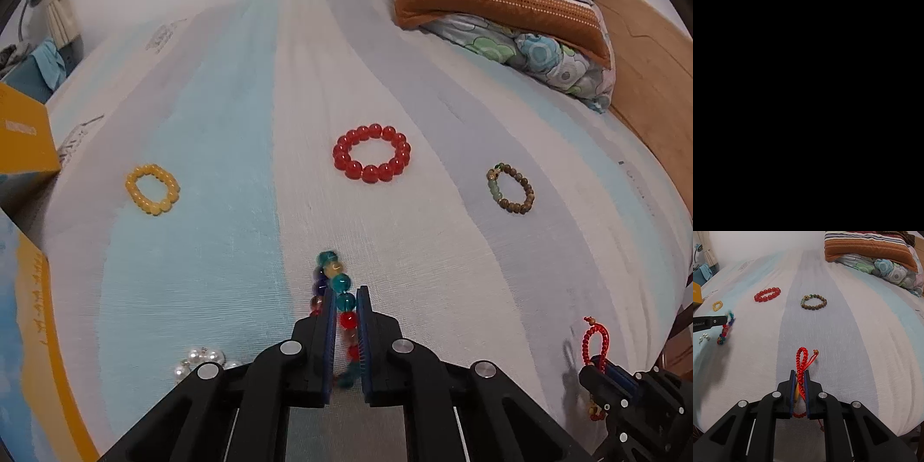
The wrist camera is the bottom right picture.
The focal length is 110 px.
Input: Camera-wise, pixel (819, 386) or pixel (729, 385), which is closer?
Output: Looks like pixel (819, 386).
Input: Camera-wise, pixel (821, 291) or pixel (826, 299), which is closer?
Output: Looks like pixel (826, 299).
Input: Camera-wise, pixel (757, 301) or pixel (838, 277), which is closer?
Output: Looks like pixel (757, 301).
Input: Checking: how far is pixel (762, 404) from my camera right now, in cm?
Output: I'd say 6.0 cm.
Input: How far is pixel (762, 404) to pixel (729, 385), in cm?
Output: Close to 11.6 cm.
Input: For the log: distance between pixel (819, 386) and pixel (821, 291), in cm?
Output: I get 26.7 cm.
